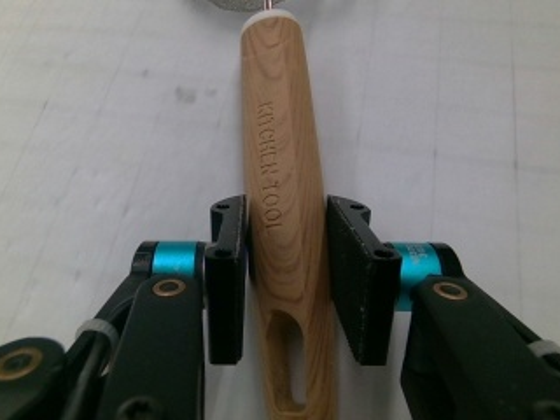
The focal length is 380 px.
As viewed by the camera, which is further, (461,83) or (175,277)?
(461,83)

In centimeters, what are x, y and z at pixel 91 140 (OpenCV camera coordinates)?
(-6.9, -2.6, 13.5)

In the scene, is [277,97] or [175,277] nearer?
[175,277]

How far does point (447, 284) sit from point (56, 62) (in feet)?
0.54

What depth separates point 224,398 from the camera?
0.10 metres

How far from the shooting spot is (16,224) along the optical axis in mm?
124

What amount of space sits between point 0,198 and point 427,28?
0.17 m

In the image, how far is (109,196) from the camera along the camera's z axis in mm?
126

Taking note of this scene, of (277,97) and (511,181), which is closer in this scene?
(277,97)

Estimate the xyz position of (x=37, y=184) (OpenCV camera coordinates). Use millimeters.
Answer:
(-87, -9, 129)

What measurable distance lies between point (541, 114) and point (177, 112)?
0.405 ft

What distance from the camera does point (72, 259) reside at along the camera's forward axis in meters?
0.12

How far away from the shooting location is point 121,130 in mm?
136

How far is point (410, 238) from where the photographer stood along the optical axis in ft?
0.38

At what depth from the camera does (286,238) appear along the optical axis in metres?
0.09

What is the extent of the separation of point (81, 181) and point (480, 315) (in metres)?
0.12

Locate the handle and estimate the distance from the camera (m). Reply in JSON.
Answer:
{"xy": [282, 165], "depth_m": 0.093}

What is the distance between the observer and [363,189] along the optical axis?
12.3 centimetres
